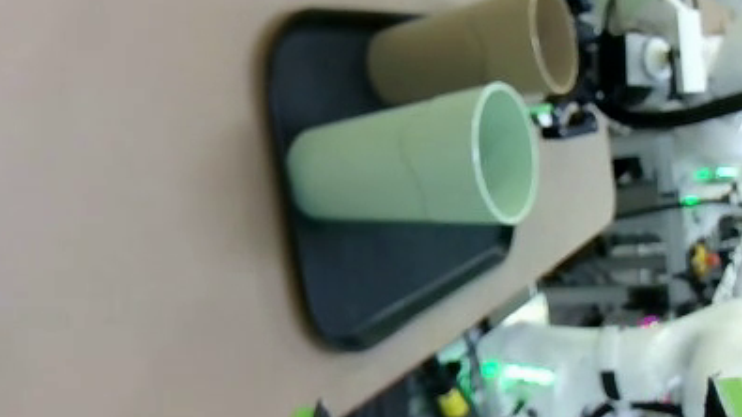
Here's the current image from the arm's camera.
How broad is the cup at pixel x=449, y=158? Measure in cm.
7.3 centimetres
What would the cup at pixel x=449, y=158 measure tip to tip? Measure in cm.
17.2 centimetres
